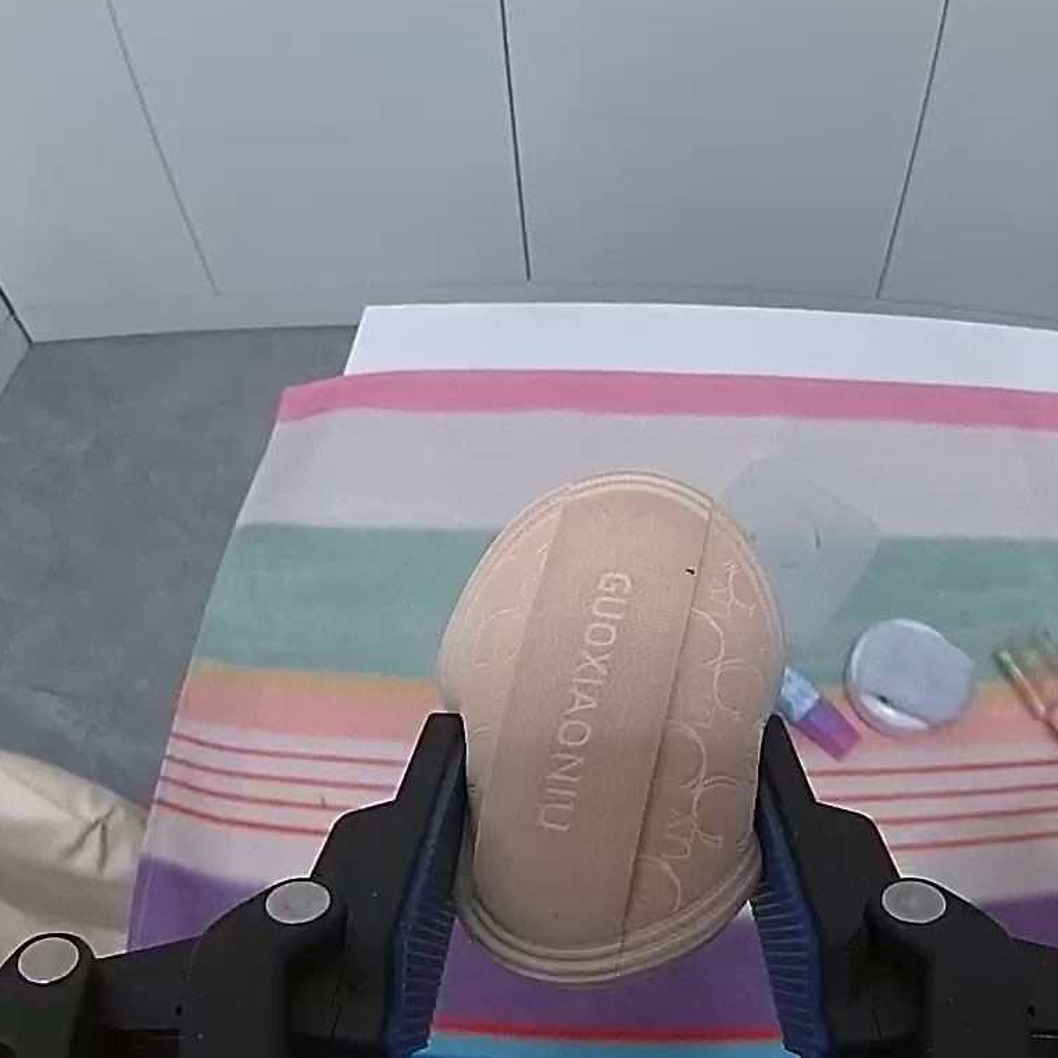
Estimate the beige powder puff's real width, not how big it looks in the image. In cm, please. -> ~4 cm
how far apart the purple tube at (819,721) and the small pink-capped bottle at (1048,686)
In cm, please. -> ~13 cm
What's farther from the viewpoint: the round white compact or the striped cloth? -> the striped cloth
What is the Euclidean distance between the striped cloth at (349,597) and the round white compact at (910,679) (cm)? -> ~28 cm
